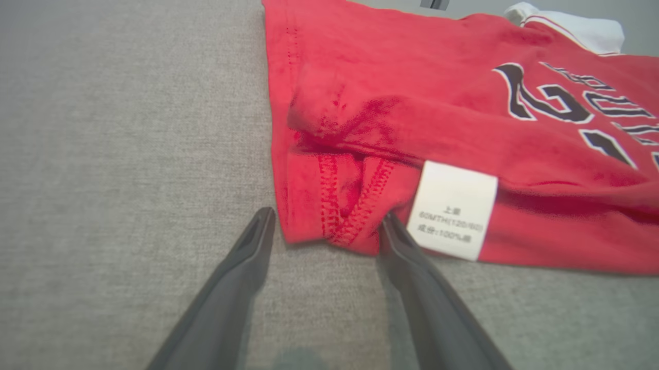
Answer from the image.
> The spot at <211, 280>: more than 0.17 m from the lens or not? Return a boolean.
False
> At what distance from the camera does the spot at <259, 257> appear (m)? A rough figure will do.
0.08 m.
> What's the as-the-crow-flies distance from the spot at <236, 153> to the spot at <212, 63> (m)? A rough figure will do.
0.07 m.
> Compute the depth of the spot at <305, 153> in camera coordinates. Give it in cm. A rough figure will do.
10 cm.
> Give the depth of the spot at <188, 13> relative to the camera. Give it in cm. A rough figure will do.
18 cm.
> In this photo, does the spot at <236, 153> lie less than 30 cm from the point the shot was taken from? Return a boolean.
True
